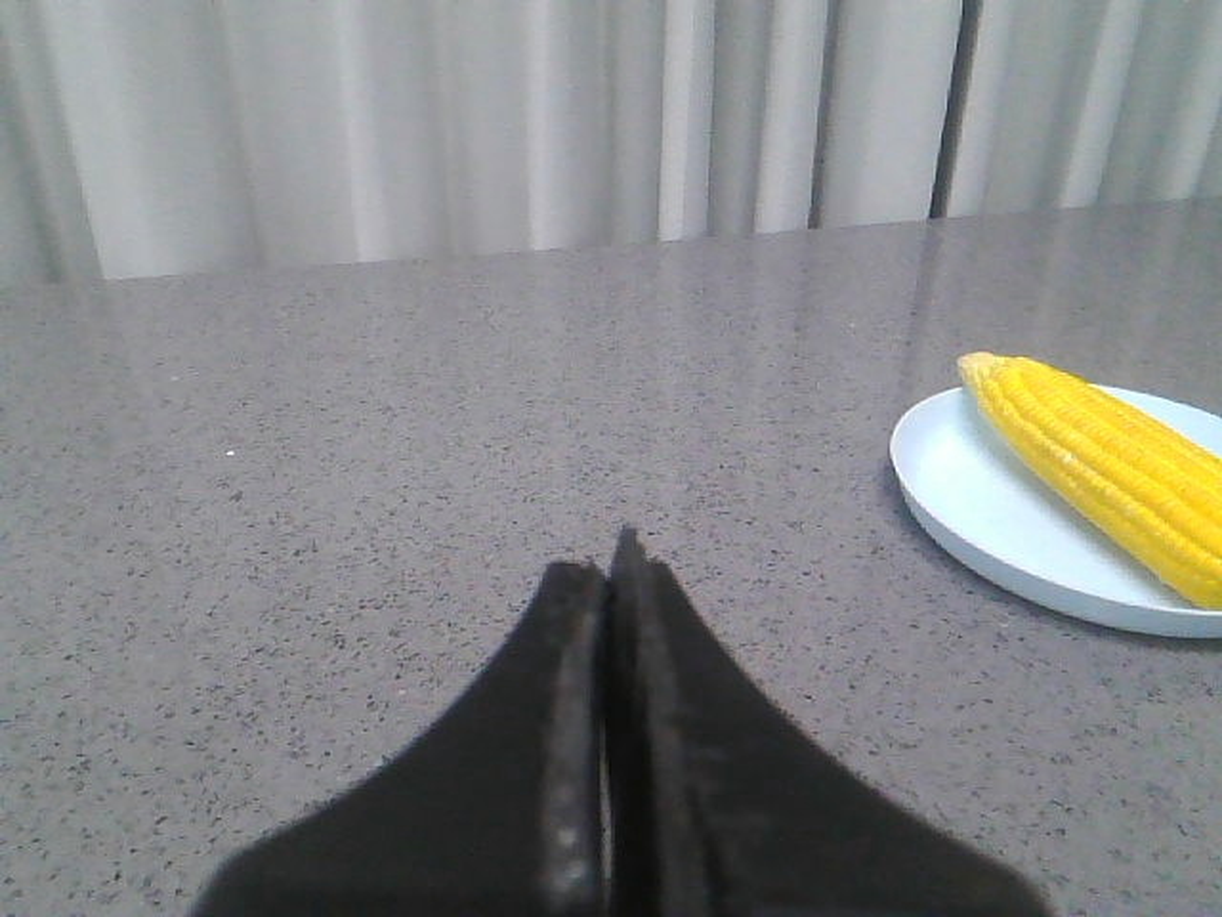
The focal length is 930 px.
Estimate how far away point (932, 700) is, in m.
0.322
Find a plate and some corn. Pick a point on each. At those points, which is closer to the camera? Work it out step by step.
Plate: at (969, 491), depth ≈ 43.0 cm
Corn: at (1142, 482), depth ≈ 36.9 cm
Compare the depths: 36.9 < 43.0
Closer to the camera: corn
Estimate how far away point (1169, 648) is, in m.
0.344
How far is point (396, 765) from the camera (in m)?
0.072
